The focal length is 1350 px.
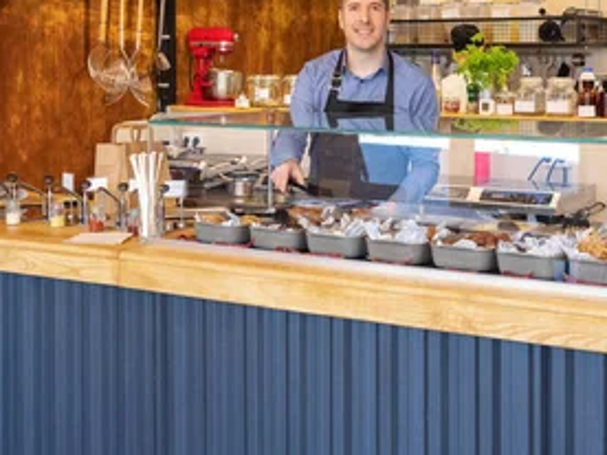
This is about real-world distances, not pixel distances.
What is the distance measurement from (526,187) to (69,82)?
3601 mm

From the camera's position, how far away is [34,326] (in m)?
3.81

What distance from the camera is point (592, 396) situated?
2.83m

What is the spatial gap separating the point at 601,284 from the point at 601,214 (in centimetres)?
26

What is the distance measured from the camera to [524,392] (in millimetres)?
2917

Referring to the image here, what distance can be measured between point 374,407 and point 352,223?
44 centimetres

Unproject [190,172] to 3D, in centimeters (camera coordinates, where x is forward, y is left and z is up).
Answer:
(375, 31, 15)

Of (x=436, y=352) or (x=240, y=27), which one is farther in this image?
(x=240, y=27)

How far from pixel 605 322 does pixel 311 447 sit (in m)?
0.87

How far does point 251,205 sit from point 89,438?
824 mm

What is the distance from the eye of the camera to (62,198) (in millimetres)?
4095

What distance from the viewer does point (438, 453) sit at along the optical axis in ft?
10.1

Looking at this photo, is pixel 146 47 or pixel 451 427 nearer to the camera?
pixel 451 427

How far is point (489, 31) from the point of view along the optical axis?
7491 mm

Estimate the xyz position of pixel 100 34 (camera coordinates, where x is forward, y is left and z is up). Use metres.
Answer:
(6.34, 0.96, 0.91)

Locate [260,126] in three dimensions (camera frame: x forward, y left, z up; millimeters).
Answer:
(3360, 107, 253)

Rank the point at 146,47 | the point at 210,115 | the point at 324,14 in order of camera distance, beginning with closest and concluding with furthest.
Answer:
the point at 210,115 → the point at 146,47 → the point at 324,14

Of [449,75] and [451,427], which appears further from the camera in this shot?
[449,75]

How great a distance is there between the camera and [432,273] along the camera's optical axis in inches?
120

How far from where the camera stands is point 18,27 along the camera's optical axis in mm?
5942

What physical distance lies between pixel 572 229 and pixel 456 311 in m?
0.33

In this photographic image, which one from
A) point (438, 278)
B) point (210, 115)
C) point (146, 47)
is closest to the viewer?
point (438, 278)

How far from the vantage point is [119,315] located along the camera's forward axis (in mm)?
3610
